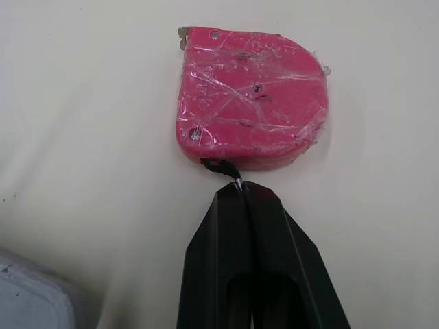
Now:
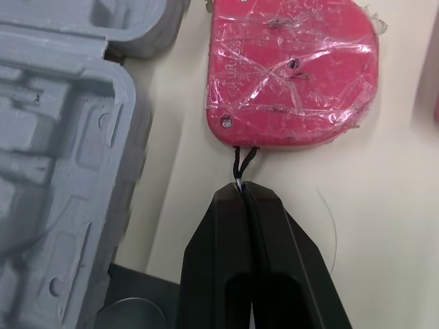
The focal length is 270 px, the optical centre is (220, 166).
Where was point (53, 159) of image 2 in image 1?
out of view
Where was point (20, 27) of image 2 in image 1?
out of view
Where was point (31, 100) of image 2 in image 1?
out of view
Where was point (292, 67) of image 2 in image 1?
moved
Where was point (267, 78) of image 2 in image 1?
moved
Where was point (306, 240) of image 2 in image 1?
on the gripper
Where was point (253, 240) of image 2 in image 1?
on the gripper
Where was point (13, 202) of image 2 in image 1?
out of view
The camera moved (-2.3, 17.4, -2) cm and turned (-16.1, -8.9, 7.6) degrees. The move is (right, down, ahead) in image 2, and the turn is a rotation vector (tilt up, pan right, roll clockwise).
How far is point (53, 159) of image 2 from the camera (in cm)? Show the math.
In image 1: out of view, so can't triangulate
Depth ≈ 11.1 cm
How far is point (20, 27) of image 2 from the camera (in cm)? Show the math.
In image 1: out of view, so can't triangulate
Depth ≈ 10.4 cm
